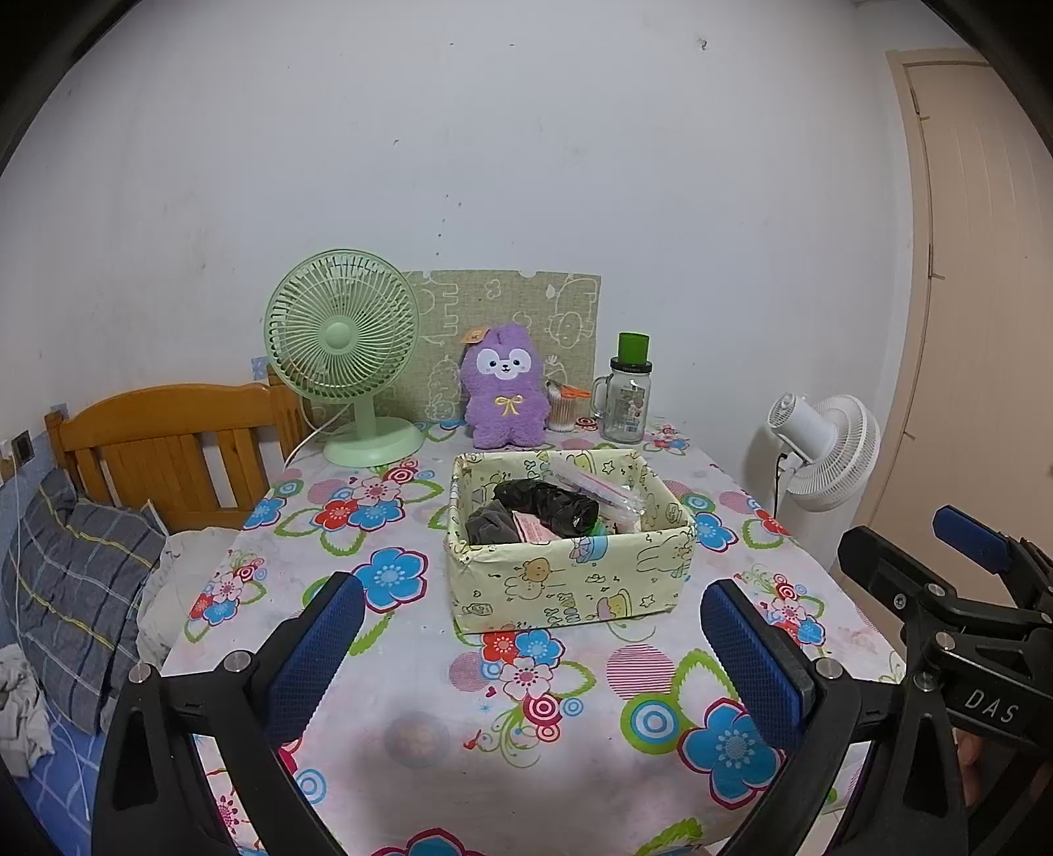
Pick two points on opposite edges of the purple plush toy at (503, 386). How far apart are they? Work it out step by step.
True span: about 12.1 cm
Opposite edges: (467, 390), (540, 383)
Apparent span = sqrt((540 - 467)^2 + (390 - 383)^2) = 73 px
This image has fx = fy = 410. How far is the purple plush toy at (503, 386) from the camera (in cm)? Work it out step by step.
Distance = focal length * true span / apparent span = 410 * 12.1 / 73 = 68.0 cm
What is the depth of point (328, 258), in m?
0.419
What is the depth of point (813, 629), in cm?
30.6
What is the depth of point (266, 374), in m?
0.655
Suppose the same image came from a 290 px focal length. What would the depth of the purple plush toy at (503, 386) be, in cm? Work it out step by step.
Distance = focal length * true span / apparent span = 290 * 12.1 / 73 = 48.1 cm
